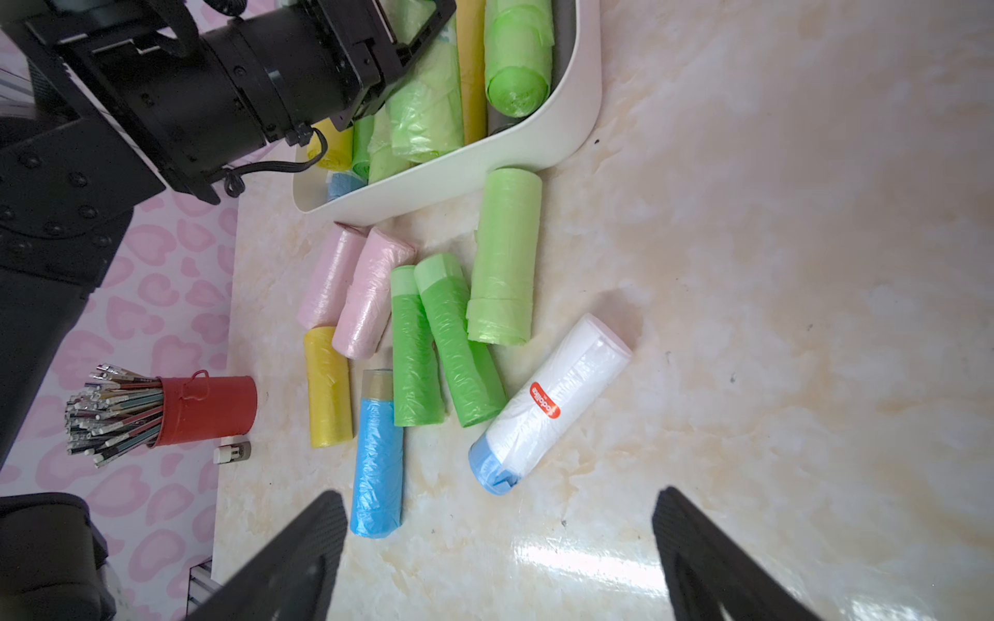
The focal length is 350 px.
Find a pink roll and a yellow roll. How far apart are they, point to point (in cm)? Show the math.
Pink roll: pixel (364, 320), depth ≈ 38.0 cm
Yellow roll: pixel (326, 363), depth ≈ 41.4 cm
Offset across the image ≈ 7.6 cm
Depth offset = 41.4 - 38.0 = 3.4 cm
Total distance = √(offset across the image² + depth offset²) = √(7.6² + 3.4²) = 8.3 cm
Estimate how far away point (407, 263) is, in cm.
38.1
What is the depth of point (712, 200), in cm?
24.1
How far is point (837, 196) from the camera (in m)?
0.205
